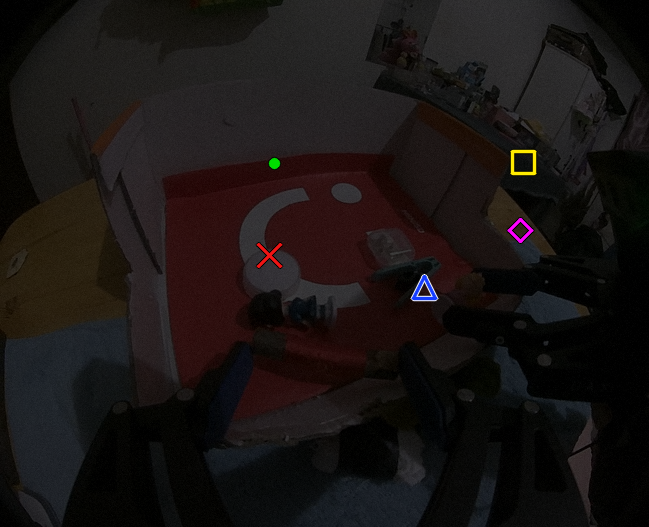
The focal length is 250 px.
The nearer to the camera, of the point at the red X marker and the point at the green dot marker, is the point at the red X marker.
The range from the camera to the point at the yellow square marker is 68.7 cm.
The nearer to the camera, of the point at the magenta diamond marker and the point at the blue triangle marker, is the point at the blue triangle marker.
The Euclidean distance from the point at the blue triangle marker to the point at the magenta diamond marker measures 30.3 cm.
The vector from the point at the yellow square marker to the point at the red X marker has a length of 110.5 cm.
